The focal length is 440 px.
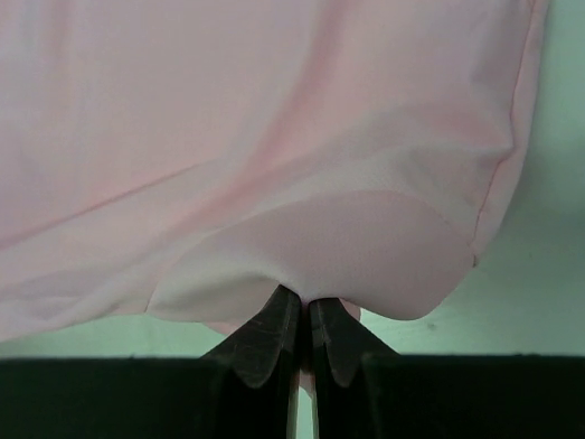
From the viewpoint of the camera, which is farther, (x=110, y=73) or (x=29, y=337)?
(x=29, y=337)

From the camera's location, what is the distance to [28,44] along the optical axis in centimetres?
30.5

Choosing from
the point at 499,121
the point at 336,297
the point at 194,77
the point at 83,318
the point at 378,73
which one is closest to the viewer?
the point at 336,297

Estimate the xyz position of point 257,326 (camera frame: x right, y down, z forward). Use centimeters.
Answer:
(-0.8, 2.3, 9.7)

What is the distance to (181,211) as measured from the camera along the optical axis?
0.906ft

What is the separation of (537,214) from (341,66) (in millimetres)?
123

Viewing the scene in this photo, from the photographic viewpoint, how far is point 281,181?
0.807 ft

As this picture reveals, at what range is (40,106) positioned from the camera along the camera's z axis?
311 mm

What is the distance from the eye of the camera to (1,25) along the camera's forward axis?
12.22 inches

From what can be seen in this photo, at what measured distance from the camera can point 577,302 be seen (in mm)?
210

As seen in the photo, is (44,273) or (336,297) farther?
(44,273)

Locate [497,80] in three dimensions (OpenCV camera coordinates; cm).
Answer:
(9.5, -6.4, 20.0)

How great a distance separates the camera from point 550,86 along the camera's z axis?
7.88 inches

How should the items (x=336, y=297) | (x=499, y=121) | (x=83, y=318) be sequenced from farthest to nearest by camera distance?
(x=83, y=318), (x=499, y=121), (x=336, y=297)

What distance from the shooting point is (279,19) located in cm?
24.3

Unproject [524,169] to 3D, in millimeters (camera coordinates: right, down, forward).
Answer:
(113, -24, 210)

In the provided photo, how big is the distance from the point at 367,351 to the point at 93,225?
269 mm

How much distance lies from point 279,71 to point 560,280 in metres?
0.183

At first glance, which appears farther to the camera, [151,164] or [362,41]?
[151,164]

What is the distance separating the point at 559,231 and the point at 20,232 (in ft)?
1.168

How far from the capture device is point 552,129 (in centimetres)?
20.3

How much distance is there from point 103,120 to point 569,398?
0.309 m

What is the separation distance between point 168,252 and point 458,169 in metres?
0.181
